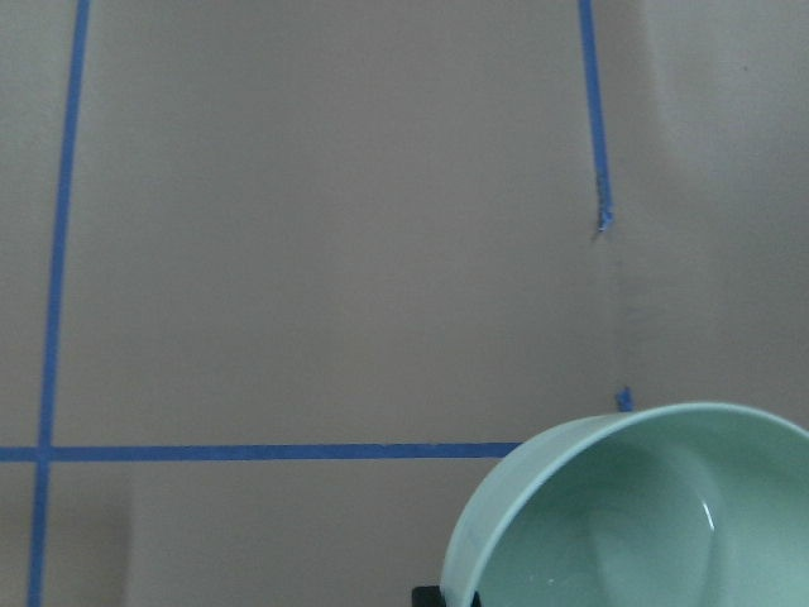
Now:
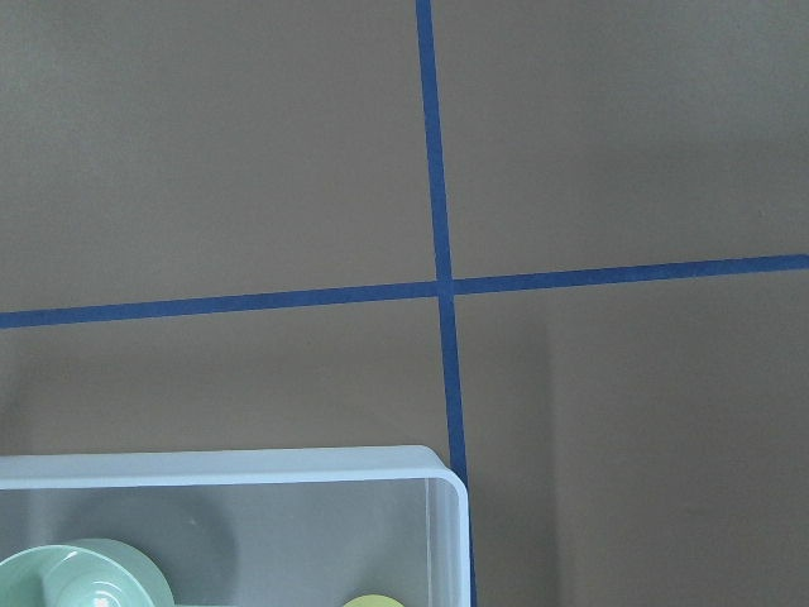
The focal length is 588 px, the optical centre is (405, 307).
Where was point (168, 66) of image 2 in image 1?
out of view
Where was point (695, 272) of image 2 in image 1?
[272, 454]
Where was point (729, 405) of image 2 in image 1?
[290, 586]
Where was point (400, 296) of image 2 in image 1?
[2, 459]
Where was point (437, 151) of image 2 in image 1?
[57, 327]
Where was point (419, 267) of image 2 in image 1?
[20, 433]
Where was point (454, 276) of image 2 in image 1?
[53, 444]
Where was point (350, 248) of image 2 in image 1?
out of view
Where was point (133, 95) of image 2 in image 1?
out of view
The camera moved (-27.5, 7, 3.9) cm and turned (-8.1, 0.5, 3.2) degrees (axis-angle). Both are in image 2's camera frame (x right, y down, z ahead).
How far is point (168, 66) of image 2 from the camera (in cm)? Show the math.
In image 1: out of view, so can't triangulate
Estimated depth ~ 38.3 cm
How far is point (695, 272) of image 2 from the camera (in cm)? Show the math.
In image 1: (272, 454)
Lens distortion: small
With the camera's turn undone = (272, 454) rotated by (8.1, -0.5, -3.2) degrees = (276, 375)
Parallax in x = 276 - 695 = -419 px
Pixels from centre = 276 - 405 = -129 px
Depth = (focal length * move right - pixels from centre * move ahead) / parallax = (588 * (-27.5) - (-129) * 3.9) / (-419) = (-16170 - (-503.1)) / (-419) = -15666.9 / (-419) = 37.4 cm
